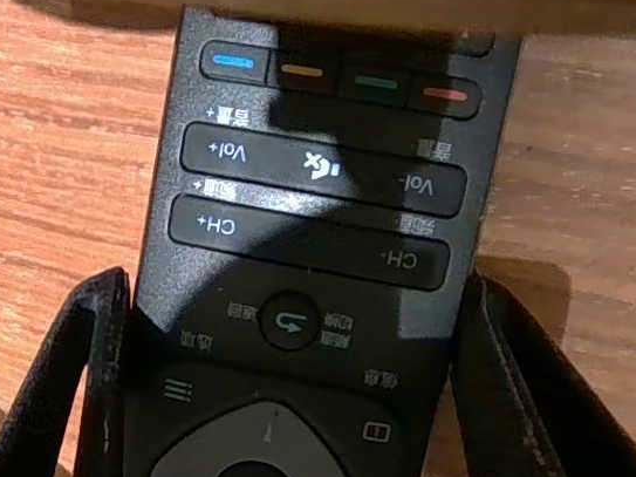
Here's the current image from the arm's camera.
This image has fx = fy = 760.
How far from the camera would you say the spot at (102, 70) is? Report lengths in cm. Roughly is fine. 17
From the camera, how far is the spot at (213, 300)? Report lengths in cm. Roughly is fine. 10
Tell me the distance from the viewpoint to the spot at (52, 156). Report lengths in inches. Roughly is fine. 7
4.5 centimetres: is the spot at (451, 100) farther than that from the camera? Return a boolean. true
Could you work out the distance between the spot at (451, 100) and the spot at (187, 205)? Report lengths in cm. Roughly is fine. 4
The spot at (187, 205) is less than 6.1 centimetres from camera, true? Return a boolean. false
